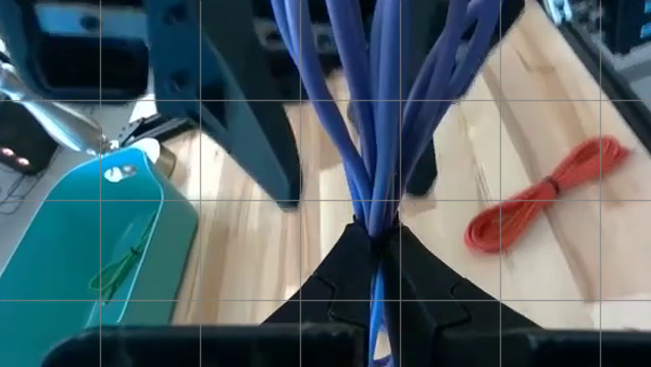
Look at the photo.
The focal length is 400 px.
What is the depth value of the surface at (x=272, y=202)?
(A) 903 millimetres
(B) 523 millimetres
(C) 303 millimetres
(B)
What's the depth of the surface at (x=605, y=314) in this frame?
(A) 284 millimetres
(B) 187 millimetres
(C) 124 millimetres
(A)
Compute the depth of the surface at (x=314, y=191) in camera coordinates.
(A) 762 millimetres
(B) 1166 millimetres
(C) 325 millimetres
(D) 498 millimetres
(D)
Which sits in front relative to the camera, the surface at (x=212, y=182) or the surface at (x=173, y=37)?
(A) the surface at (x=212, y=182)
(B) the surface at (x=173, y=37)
(B)
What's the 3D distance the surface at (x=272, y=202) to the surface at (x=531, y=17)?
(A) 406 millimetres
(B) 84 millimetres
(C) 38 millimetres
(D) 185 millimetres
(A)
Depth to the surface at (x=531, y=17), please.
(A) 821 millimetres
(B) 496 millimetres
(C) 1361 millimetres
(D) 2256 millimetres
(B)
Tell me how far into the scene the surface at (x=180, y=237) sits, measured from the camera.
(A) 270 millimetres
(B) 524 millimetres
(B)
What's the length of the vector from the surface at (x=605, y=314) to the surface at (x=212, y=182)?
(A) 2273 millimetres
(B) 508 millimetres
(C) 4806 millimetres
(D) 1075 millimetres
(B)
